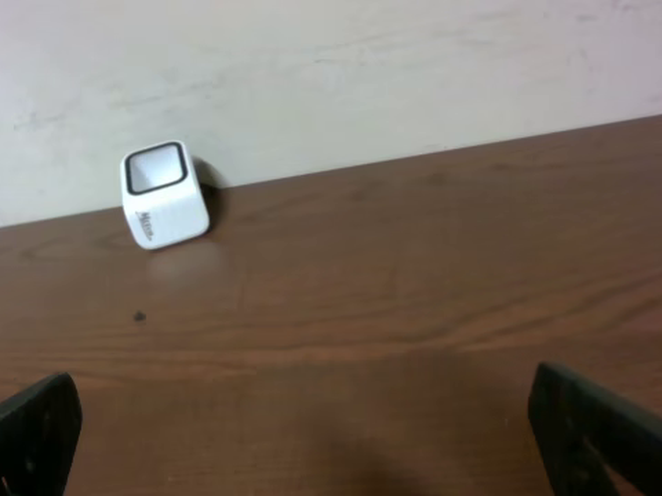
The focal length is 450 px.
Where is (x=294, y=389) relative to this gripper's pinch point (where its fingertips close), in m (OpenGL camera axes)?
(-0.018, -0.062, -0.211)

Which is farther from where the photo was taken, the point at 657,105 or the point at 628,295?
the point at 657,105

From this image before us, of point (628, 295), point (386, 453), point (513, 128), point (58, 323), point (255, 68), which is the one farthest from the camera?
point (513, 128)

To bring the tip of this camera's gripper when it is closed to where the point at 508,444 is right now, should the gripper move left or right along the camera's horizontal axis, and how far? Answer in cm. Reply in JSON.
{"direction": "right", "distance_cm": 10.4}

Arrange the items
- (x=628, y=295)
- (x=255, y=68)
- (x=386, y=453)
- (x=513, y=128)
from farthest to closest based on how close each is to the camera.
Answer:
(x=513, y=128), (x=255, y=68), (x=628, y=295), (x=386, y=453)

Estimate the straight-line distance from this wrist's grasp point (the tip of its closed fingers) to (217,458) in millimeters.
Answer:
208

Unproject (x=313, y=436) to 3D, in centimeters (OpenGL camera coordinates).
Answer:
(-1.1, -11.5, -27.2)

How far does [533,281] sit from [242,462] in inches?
9.84

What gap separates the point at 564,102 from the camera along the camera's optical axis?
54.5 centimetres

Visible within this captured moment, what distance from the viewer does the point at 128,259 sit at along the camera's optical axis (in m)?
0.496

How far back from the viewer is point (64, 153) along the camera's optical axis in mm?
587

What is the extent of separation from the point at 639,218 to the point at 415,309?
0.216 meters

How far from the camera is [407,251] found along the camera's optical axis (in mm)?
418

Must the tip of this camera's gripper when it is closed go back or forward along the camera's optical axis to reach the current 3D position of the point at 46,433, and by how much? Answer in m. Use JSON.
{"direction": "back", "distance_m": 0.017}

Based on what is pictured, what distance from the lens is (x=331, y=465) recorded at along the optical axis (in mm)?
256

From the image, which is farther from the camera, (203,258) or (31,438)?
(203,258)

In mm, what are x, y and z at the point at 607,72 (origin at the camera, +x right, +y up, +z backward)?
(310, 198, -525)

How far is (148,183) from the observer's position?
1.622 feet

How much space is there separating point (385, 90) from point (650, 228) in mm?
303

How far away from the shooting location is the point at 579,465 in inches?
3.36

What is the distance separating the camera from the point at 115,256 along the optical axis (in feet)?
1.668

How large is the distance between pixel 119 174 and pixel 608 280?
22.71 inches

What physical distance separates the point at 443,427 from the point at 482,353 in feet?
0.211

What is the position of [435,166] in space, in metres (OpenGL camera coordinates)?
(0.125, 0.100, -0.556)

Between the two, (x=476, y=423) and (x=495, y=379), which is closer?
(x=476, y=423)

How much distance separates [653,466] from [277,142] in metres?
0.548

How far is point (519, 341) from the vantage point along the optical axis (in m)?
0.310
